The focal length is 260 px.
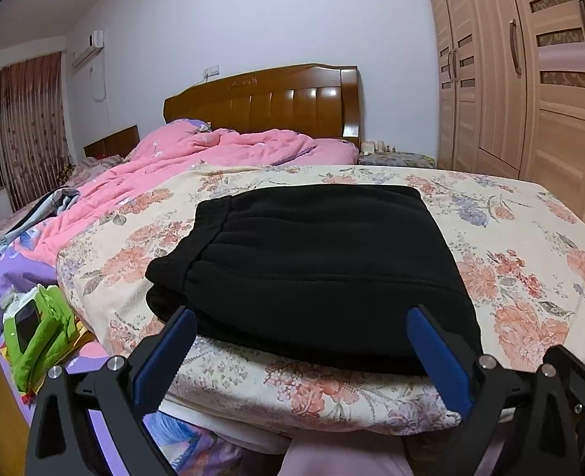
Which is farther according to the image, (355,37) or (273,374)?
(355,37)

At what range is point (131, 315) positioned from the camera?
244 mm

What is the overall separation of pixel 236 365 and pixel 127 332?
13.9cm

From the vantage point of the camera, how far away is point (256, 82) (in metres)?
1.714

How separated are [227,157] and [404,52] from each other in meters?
1.483

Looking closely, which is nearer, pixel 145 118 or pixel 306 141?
pixel 306 141

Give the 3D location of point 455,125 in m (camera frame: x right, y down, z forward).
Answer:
(0.955, -0.666, 1.175)

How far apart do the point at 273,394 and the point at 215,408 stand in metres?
0.070

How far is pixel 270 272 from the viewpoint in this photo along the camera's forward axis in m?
0.189

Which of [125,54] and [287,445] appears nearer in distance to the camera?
[287,445]

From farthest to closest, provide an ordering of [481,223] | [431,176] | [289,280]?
[431,176]
[481,223]
[289,280]

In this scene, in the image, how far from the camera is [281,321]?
0.161 meters

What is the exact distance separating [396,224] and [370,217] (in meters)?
0.031

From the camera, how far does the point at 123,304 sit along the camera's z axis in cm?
25.6

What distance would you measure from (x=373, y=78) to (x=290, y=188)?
1.723 m

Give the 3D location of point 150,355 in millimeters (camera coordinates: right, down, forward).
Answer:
(-49, 40, 71)

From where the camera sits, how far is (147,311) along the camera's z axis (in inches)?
9.86

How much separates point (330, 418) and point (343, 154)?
1.360 m

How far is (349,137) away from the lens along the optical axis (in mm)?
1686

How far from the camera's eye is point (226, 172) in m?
0.716

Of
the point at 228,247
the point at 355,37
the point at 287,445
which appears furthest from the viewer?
the point at 355,37

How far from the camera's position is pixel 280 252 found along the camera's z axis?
0.217m

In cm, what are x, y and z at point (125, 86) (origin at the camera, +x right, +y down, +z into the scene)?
(-197.5, -175.3, 211.1)
